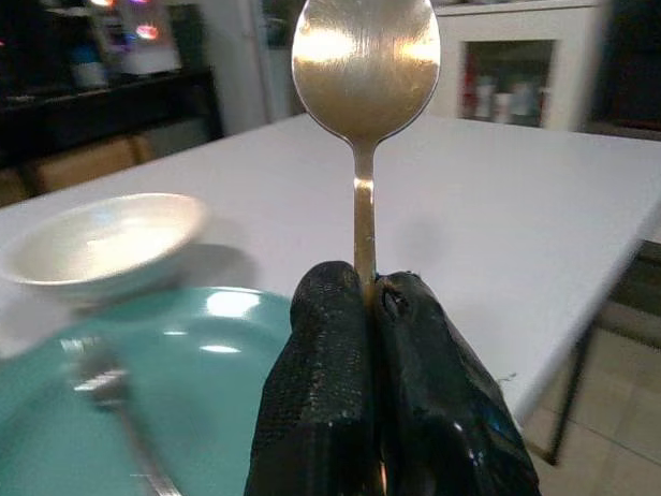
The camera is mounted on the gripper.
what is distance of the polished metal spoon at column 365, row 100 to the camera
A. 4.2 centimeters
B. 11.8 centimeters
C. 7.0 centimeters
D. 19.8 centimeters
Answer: B
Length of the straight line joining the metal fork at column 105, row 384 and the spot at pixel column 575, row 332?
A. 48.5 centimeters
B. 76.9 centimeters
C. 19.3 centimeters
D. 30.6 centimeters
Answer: D
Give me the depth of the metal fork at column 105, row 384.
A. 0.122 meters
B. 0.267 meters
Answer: B
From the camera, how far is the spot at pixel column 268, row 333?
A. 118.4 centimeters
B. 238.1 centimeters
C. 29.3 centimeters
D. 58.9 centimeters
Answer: C
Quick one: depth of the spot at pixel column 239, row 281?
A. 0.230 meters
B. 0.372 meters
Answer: B
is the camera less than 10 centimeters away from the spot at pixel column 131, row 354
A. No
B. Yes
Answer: A
